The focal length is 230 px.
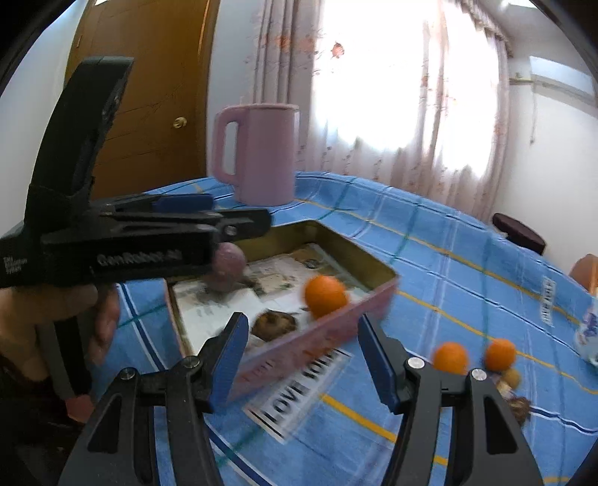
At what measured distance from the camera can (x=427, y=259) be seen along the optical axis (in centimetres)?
32.0

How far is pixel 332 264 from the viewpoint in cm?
28.9

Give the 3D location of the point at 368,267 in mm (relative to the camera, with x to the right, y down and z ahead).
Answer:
(72, 11, 241)

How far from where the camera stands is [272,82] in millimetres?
778

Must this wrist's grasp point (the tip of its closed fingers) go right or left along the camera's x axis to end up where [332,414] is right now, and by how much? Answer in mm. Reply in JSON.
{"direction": "right", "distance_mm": 21}

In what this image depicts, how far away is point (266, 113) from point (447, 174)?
1580 mm

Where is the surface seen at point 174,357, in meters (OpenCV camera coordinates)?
(-0.104, 0.082, 0.155)

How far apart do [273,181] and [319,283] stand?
0.314m

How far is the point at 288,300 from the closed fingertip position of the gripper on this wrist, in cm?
10.5

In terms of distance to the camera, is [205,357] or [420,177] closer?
[205,357]

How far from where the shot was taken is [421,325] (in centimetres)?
20.8

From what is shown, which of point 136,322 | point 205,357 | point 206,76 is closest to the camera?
point 205,357

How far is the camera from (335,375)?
0.162 metres

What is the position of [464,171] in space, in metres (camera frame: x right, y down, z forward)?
(1.382, -0.732, 1.486)

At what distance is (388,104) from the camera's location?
1.013 metres

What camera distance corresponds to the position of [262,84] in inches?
30.61

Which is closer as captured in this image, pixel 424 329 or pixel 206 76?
pixel 424 329

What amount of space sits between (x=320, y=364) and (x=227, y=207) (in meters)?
0.368

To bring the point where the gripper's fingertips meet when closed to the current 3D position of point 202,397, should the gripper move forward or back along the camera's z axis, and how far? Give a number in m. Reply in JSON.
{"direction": "back", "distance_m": 0.071}

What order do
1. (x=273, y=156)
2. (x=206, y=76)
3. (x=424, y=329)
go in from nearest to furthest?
(x=424, y=329)
(x=273, y=156)
(x=206, y=76)

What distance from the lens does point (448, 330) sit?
20.0 cm

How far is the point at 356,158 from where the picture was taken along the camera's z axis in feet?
3.831

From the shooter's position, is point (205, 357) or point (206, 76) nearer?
point (205, 357)

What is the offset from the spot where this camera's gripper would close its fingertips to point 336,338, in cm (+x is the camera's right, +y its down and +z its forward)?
(2.7, 2.9, 4.6)

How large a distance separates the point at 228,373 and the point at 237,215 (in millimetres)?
85

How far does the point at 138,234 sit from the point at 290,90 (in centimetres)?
109.7

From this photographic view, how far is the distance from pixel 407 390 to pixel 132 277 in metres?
0.109
